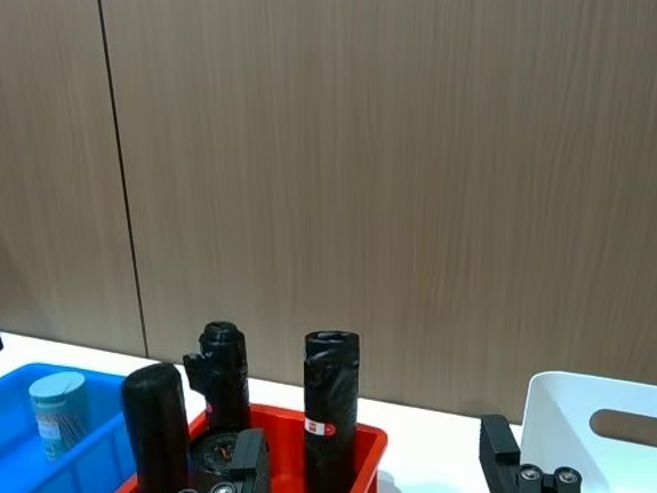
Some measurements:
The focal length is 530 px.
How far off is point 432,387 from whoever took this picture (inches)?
24.2 inches.
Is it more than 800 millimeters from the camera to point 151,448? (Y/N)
N.
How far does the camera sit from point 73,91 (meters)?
0.683 meters.
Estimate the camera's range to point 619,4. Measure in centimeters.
44.4 centimeters.
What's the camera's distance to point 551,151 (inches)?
19.6 inches.
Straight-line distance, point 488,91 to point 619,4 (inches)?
5.0 inches.
